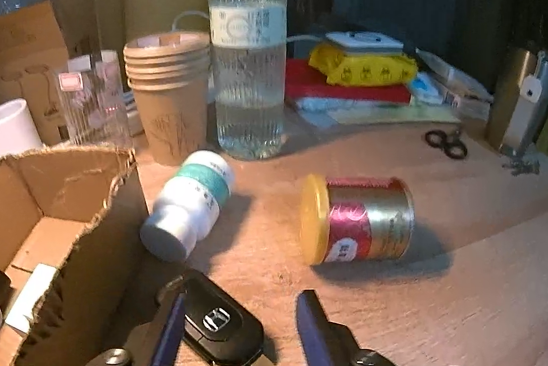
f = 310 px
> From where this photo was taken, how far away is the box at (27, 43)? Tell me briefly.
About 21.9 centimeters.
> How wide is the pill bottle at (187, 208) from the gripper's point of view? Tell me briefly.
About 3.9 centimeters, judging by the image.
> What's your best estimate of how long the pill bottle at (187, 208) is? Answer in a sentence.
It's about 8.2 centimeters long.
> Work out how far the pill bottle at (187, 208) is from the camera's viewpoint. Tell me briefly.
Estimated at 18.6 centimeters.
